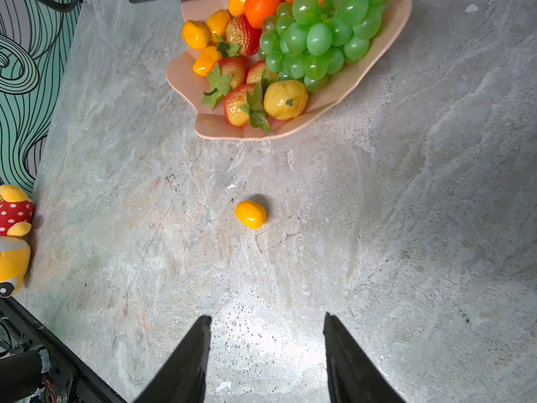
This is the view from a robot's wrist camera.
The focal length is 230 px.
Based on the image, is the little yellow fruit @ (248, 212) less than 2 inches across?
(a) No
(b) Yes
b
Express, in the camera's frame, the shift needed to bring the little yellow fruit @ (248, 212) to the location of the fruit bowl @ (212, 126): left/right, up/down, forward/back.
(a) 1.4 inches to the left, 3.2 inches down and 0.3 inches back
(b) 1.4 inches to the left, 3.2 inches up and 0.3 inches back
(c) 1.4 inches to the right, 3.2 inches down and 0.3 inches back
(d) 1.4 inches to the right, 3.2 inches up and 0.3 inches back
b
